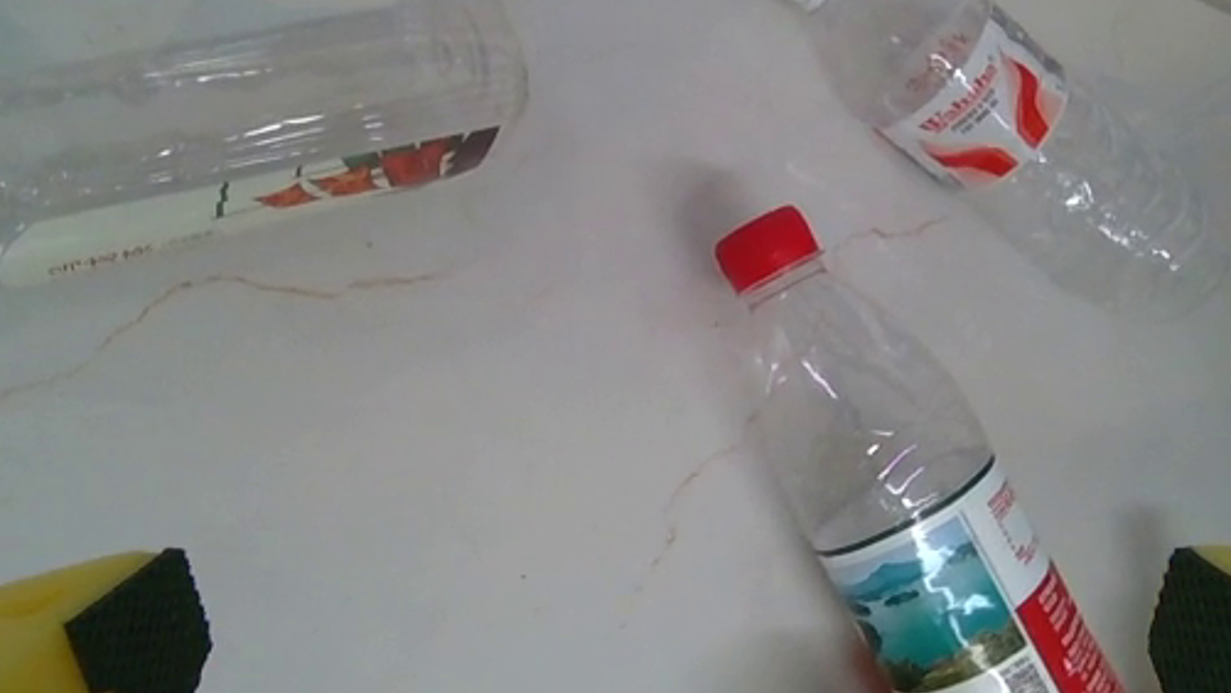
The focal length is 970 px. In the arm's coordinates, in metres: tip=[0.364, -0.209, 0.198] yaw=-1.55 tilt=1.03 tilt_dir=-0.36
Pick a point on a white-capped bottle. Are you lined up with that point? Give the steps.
White-capped bottle: at (930, 62)
Spot straight below the gripper: (283, 681)
Error right in the image ~ 0.195 m
Error up in the image ~ 0.220 m
Image right, in the arm's axes = (cos(yaw), sin(yaw)) = (cos(-1.55), sin(-1.55)) = (0.021, -1.000)
Image up, in the arm's axes = (-sin(yaw), cos(yaw)) = (1.000, 0.021)
Move = error right * image right + error up * image up = 0.195 * (0.021, -1.000) + 0.220 * (1.000, 0.021) = (0.224, -0.190) m
Target = tip + move = (0.364, -0.209) + (0.224, -0.190) = (0.588, -0.399) m
Length of the move = sqrt(0.224**2 + (-0.190)**2) = 0.294 m
Lined up (within 0.02 m)? 0.294 >= 0.02, so no
